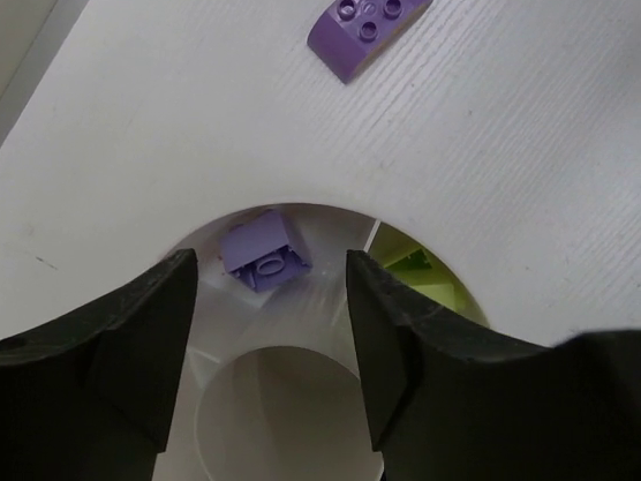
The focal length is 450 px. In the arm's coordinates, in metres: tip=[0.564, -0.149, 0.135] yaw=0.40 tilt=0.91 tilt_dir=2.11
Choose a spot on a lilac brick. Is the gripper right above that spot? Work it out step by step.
Lilac brick: at (265, 253)
Where the gripper would land: (297, 245)
Gap right in the image ≈ -0.012 m
Gap up in the image ≈ -0.003 m
Image right, in the arm's axes = (cos(yaw), sin(yaw)) = (cos(0.40), sin(0.40)) = (0.921, 0.389)
Image up, in the arm's axes = (-sin(yaw), cos(yaw)) = (-0.389, 0.921)
Move = gap right × image right + gap up × image up = -0.012 × (0.921, 0.389) + (-0.003) × (-0.389, 0.921) = (-0.010, -0.007) m
New position = tip + move = (0.564, -0.149) + (-0.010, -0.007) = (0.554, -0.156) m
Distance to move = √((-0.010)² + (-0.007)²) = 0.012 m
Lined up (within 0.02 m)? 0.012 < 0.02, so yes
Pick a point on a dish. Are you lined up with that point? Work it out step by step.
Dish: at (202, 230)
Where the gripper would land: (297, 245)
Gap right in the image ≈ -0.063 m
Gap up in the image ≈ 0.006 m
Image right, in the arm's axes = (cos(yaw), sin(yaw)) = (cos(0.40), sin(0.40)) = (0.921, 0.389)
Image up, in the arm's axes = (-sin(yaw), cos(yaw)) = (-0.389, 0.921)
Move = gap right × image right + gap up × image up = -0.063 × (0.921, 0.389) + 0.006 × (-0.389, 0.921) = (-0.060, -0.019) m
New position = tip + move = (0.564, -0.149) + (-0.060, -0.019) = (0.504, -0.168) m
Distance to move = √((-0.060)² + (-0.019)²) = 0.063 m
Lined up (within 0.02 m)? 0.063 ≥ 0.02, so no
